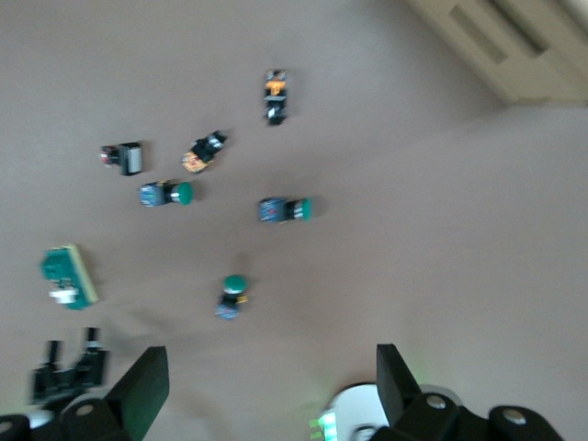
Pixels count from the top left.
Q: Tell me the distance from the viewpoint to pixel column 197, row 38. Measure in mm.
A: The distance from the camera to pixel column 197, row 38 is 518 mm.
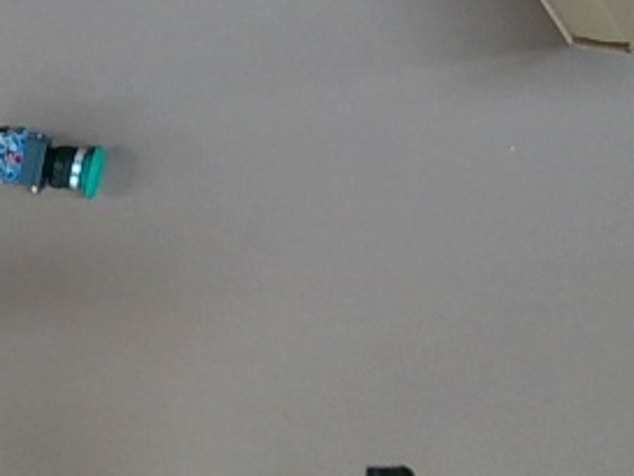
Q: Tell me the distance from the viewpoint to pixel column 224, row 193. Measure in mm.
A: The distance from the camera to pixel column 224, row 193 is 641 mm.
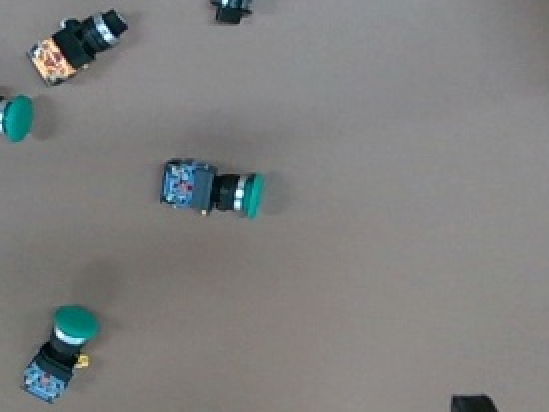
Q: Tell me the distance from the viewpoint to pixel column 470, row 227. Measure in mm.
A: The distance from the camera to pixel column 470, row 227 is 651 mm.
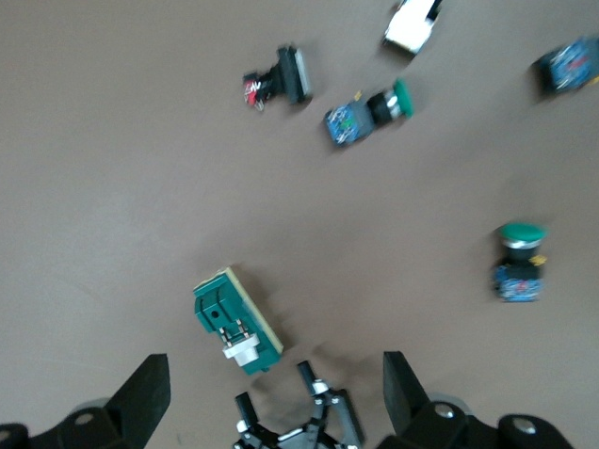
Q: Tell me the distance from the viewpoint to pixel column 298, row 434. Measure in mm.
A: The distance from the camera to pixel column 298, row 434 is 381 mm.
